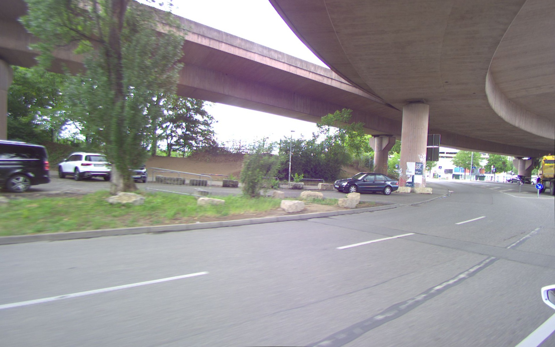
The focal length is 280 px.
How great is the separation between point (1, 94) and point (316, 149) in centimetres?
2454

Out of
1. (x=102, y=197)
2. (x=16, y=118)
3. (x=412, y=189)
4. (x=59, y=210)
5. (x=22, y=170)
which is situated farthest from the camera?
(x=16, y=118)

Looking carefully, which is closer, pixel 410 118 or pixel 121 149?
pixel 121 149

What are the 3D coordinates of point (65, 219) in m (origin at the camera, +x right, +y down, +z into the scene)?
(-5.38, 1.05, 7.17)

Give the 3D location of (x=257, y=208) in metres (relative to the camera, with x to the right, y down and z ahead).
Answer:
(-0.80, 1.18, 10.57)

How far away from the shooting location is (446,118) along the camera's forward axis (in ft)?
98.2

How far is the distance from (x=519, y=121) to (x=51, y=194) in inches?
1534

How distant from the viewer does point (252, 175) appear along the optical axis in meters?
12.3

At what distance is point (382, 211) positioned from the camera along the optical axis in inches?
476

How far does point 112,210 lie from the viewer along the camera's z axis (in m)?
8.52

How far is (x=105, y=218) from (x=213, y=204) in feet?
11.9

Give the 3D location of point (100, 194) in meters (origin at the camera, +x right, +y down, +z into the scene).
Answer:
(-6.33, 0.63, 10.06)

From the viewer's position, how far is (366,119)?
38.7 meters

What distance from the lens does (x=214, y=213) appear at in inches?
370

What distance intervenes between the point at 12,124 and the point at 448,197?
3836 cm

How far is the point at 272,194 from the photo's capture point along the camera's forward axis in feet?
44.5

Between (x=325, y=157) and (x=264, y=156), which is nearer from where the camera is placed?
(x=264, y=156)

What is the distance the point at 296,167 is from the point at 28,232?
20587 millimetres

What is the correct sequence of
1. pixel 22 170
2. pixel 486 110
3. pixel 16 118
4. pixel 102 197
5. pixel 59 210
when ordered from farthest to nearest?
pixel 16 118 > pixel 486 110 > pixel 22 170 > pixel 102 197 > pixel 59 210

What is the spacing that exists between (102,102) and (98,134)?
1.45 meters

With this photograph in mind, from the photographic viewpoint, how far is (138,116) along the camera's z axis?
9826 millimetres

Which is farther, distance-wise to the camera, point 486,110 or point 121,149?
point 486,110

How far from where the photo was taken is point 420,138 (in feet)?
76.8
